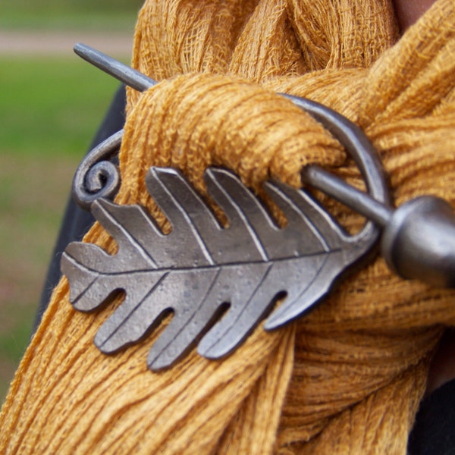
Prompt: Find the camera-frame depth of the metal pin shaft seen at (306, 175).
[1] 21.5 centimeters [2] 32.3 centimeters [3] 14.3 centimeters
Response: [1] 21.5 centimeters

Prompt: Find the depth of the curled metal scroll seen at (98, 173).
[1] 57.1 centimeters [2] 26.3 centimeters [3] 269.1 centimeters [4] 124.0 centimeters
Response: [2] 26.3 centimeters

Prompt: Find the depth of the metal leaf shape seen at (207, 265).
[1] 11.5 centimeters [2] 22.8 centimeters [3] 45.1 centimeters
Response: [2] 22.8 centimeters

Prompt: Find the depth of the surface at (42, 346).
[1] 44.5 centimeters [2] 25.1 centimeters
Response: [2] 25.1 centimeters

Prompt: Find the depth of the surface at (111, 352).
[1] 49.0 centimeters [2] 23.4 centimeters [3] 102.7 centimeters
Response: [2] 23.4 centimeters

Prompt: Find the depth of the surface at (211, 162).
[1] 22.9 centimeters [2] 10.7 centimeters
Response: [1] 22.9 centimeters

